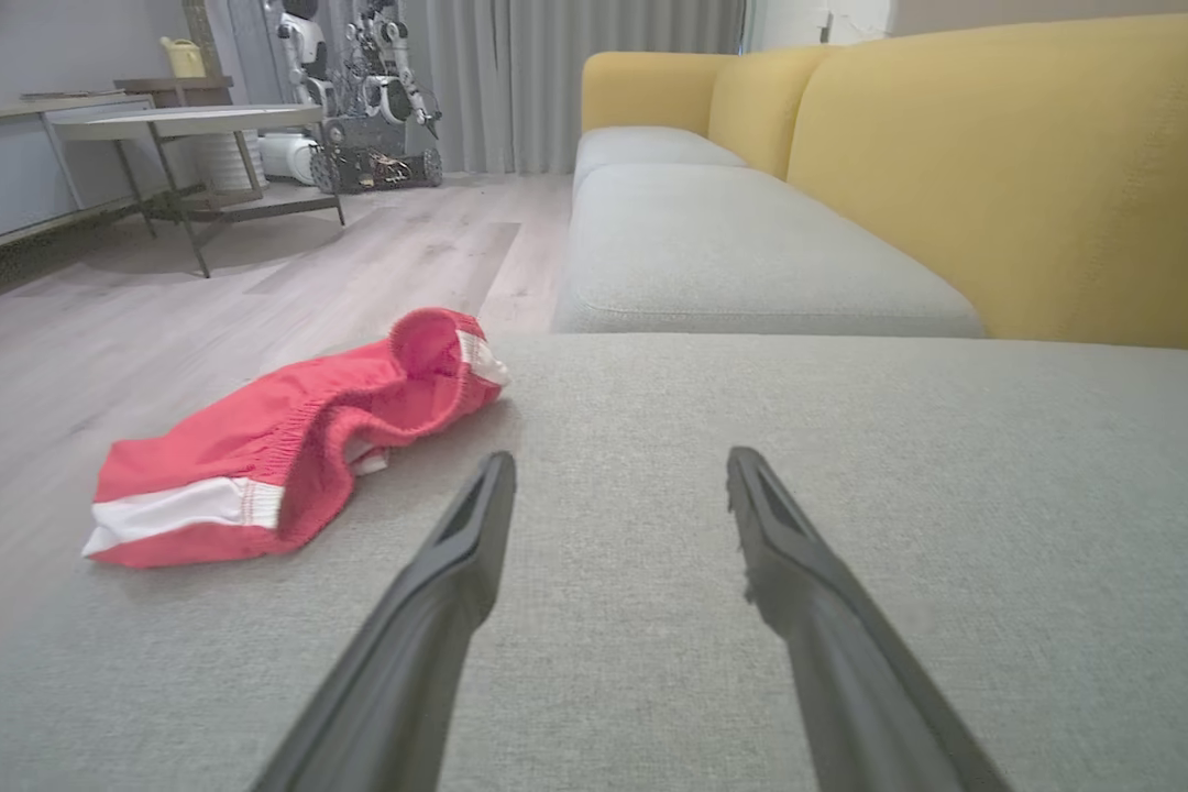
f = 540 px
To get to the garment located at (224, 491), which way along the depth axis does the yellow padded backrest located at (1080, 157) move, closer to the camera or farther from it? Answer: closer
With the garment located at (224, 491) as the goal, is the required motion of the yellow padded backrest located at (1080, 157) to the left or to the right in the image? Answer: left
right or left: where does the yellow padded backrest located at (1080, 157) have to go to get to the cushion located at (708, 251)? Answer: left
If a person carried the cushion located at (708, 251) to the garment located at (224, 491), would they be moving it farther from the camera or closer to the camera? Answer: closer
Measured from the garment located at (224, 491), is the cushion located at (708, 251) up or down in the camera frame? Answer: up
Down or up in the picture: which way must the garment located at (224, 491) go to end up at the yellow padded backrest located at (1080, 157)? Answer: up
